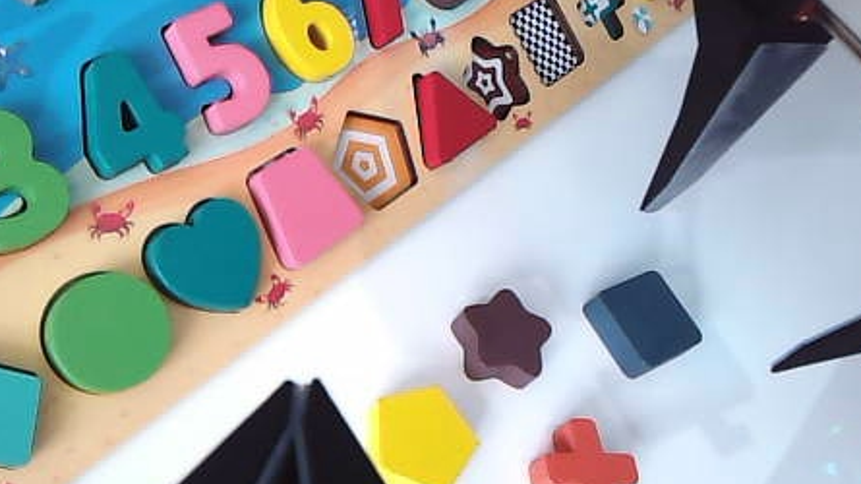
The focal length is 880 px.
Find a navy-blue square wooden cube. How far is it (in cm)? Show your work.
Position in the image: (635, 316)
Edges: (617, 285), (667, 360)
Apparent span = √((667 - 617)² + (360 - 285)²) = 90 px
Real span ≈ 3.3 cm
Depth = focal length · real span / apparent span = 880 · 3.3 / 90 = 32.3 cm
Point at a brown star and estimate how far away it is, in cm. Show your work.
Position in the image: (498, 335)
Edges: (466, 307), (534, 376)
Apparent span = √((534 - 466)² + (376 - 307)²) = 97 px
Real span ≈ 3.4 cm
Depth = focal length · real span / apparent span = 880 · 3.4 / 97 = 30.8 cm
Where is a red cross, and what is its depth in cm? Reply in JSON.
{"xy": [589, 473], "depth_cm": 30.2}
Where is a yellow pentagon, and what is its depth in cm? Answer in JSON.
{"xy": [420, 442], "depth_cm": 27.4}
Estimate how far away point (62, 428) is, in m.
0.236
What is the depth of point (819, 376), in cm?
39.4
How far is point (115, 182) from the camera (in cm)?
25.7
